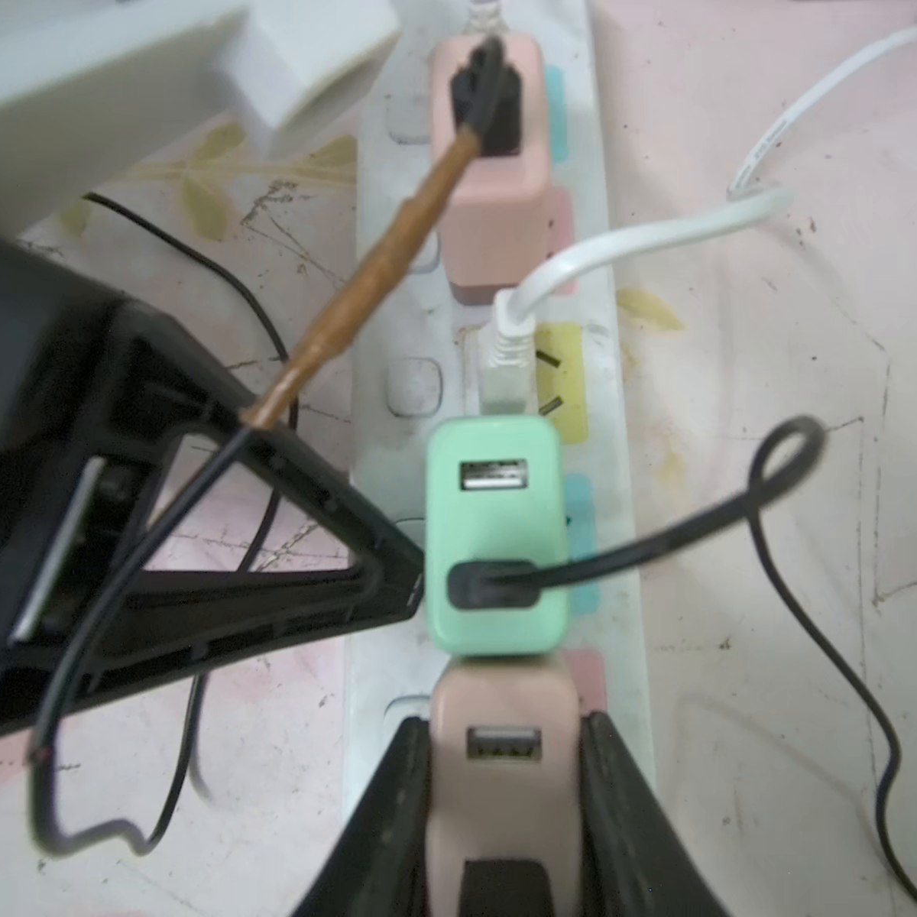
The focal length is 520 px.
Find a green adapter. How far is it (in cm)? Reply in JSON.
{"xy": [493, 466], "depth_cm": 9.1}
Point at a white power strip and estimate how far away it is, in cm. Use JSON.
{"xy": [411, 387], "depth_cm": 14.7}
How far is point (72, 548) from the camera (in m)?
0.079
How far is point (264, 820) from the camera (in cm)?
15.0
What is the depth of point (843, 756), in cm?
15.4
